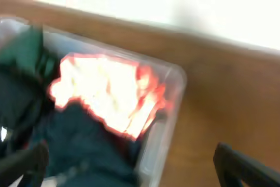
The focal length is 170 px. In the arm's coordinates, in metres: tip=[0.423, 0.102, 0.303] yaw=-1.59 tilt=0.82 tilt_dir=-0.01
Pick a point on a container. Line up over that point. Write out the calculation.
Container: pixel (170, 112)
Spot straight below the gripper: (132, 160)
Error right in the picture ~ 0.070 m
Error up in the picture ~ 0.082 m
Picture right, in the arm's axes = (cos(yaw), sin(yaw)) = (cos(-1.59), sin(-1.59)) = (-0.019, -1.000)
Picture up, in the arm's axes = (-sin(yaw), cos(yaw)) = (1.000, -0.019)
Move = error right * picture right + error up * picture up = 0.070 * (-0.019, -1.000) + 0.082 * (1.000, -0.019) = (0.081, -0.072) m
Target = tip + move = (0.423, 0.102) + (0.081, -0.072) = (0.504, 0.030) m
Length of the move = sqrt(0.081**2 + (-0.072)**2) = 0.108 m
Lined up already (within 0.02 m)? 0.108 >= 0.02, so no
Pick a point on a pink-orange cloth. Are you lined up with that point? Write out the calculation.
Pink-orange cloth: pixel (106, 91)
Spot straight below the gripper: (132, 160)
Error right in the picture ~ -0.048 m
Error up in the picture ~ 0.118 m
Picture right, in the arm's axes = (cos(yaw), sin(yaw)) = (cos(-1.59), sin(-1.59)) = (-0.019, -1.000)
Picture up, in the arm's axes = (-sin(yaw), cos(yaw)) = (1.000, -0.019)
Move = error right * picture right + error up * picture up = -0.048 * (-0.019, -1.000) + 0.118 * (1.000, -0.019) = (0.119, 0.046) m
Target = tip + move = (0.423, 0.102) + (0.119, 0.046) = (0.542, 0.148) m
Length of the move = sqrt(0.119**2 + 0.046**2) = 0.128 m
Lined up (within 0.02 m)? 0.128 >= 0.02, so no
